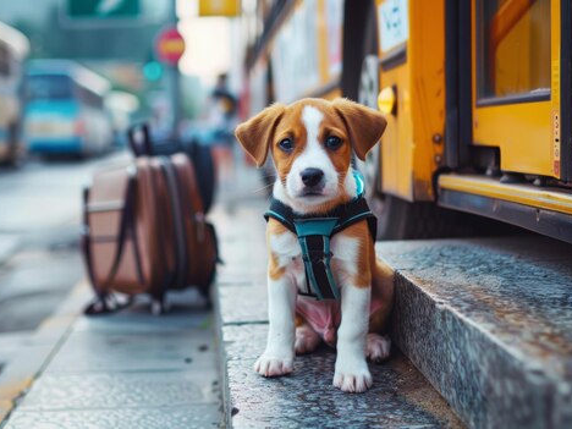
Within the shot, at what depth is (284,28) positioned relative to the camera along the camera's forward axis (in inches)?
362

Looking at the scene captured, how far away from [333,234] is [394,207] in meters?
1.63

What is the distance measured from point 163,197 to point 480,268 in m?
2.14

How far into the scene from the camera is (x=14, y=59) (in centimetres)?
2323

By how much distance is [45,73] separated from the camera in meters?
25.9

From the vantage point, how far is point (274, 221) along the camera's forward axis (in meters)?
2.51

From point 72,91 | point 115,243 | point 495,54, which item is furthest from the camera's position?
point 72,91

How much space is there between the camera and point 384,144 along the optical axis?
13.2 ft

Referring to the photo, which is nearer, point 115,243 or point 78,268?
point 115,243

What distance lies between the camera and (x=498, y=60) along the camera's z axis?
314cm

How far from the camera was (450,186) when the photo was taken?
3296 millimetres

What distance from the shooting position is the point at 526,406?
1567mm

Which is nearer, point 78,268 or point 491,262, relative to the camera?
point 491,262

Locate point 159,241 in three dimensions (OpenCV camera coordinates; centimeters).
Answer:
(-67, 14, 440)

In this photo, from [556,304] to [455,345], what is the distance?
0.29 meters

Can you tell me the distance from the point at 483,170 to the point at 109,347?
1896 millimetres

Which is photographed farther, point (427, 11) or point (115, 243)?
point (115, 243)

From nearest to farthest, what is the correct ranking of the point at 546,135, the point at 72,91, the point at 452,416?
the point at 452,416
the point at 546,135
the point at 72,91

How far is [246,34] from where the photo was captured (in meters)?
21.3

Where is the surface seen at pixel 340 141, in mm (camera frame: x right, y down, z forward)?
(153, -207, 2360)

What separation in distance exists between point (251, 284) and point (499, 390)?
8.31 feet

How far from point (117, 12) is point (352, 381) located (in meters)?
12.6

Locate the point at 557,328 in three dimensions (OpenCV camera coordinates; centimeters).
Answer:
(60, 25, 186)
